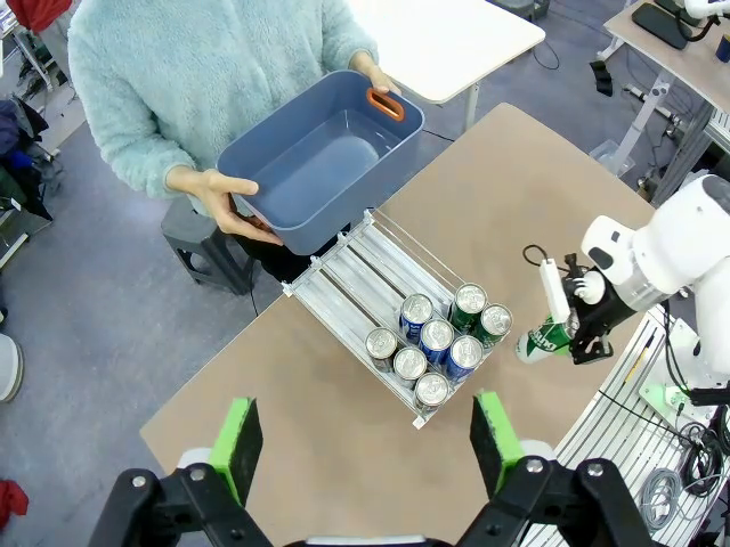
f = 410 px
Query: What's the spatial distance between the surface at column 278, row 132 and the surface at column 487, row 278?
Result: 48.2 centimetres.
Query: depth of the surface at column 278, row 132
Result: 64.4 centimetres.
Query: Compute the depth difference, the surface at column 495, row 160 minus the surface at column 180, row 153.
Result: 29.6 centimetres.
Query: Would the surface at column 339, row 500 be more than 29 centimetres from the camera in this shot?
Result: Yes.
